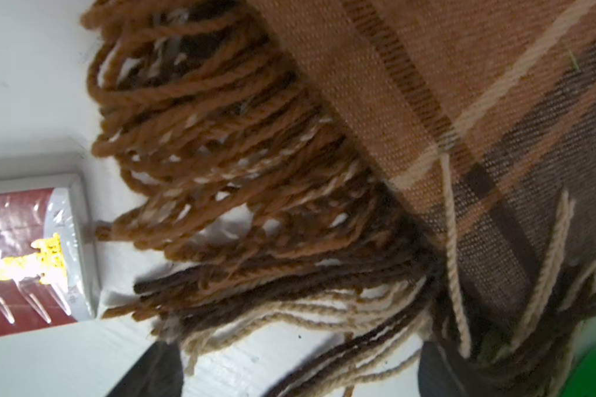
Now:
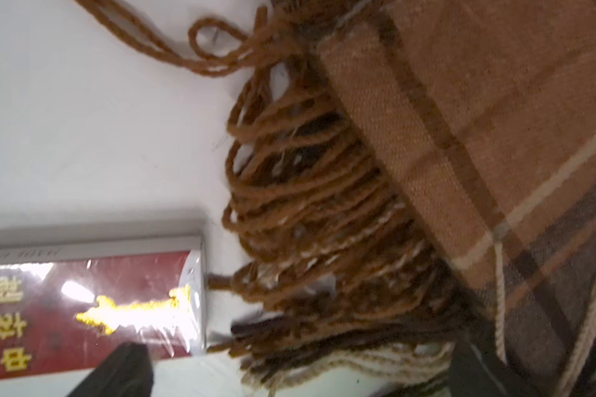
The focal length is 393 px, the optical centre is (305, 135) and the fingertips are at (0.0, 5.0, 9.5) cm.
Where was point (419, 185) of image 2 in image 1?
[341, 83]
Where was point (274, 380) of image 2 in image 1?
[194, 344]
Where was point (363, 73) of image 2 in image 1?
out of view
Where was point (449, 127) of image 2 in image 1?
[375, 7]
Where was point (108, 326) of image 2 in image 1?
out of view
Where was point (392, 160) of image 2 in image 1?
[302, 51]
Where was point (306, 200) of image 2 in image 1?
[194, 109]
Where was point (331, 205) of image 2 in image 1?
[233, 119]
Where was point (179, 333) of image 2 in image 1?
[53, 294]
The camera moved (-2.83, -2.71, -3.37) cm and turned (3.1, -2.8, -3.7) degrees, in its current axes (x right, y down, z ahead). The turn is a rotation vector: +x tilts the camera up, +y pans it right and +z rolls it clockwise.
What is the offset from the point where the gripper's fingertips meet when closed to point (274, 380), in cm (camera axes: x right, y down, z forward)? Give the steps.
Match in image 1: (194, 344)
Lens distortion: small
With the camera's turn undone = (194, 344) rotated by (-3.1, 2.8, 3.7) degrees = (197, 362)
Shift in x = 197 − 274 = -77 px
Pixels from centre = 197 − 305 = -108 px
Depth = (focal length × move right − pixels from centre × move ahead) ÷ shift = (393 × (-2.83) − (-108) × (-3.37)) ÷ (-77) = (-1112.19 − 363.96) ÷ (-77) = -1476.15 ÷ (-77) = 19.2 cm
Right of the camera ≈ -1.5 cm
Down from the camera ≈ 11.3 cm
Offset = (right, down, depth) − fingertips = (-1.5, 11.3, 19.2) − (0.0, 5.0, 9.5) = (-1.5, 6.3, 9.7) cm
Would the fingertips close on that exact spot? no
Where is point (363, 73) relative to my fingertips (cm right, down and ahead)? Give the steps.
Match in image 1: out of view, so can't triangulate
Depth ≈ 14.7 cm
Right of the camera = (x − centre x) × depth ÷ focal length = (363 − 305) × 14.7 ÷ 393 = 2.2 cm
Down from the camera = (y − centre y) × depth ÷ focal length = (73 − 135) × 14.7 ÷ 393 = -2.3 cm
Offset = (right, down, depth) − fingertips = (2.2, -2.3, 14.7) − (0.0, 5.0, 9.5) = (2.2, -7.3, 5.2) cm
Would the fingertips close on that exact spot? no
